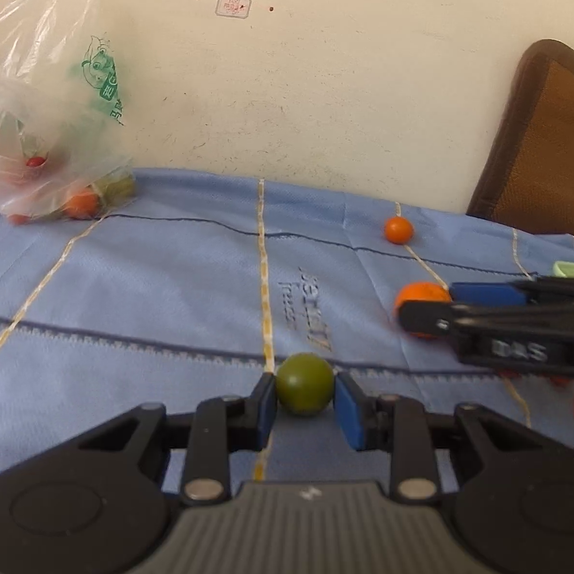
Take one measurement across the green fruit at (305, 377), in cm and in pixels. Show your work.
Physical size ~ 2.7 cm
Opposite edges: (305, 353), (305, 415)
Size in the image = 415 - 353 = 62 px
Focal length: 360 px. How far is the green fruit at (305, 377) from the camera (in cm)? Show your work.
Distance from the camera = focal length * physical size / size in the image = 360 * 2.7 / 62 = 15.7 cm
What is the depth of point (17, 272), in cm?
19.9
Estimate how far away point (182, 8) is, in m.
0.27
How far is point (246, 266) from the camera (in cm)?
26.5
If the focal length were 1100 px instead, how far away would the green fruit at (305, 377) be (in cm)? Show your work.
Distance from the camera = focal length * physical size / size in the image = 1100 * 2.7 / 62 = 47.9 cm
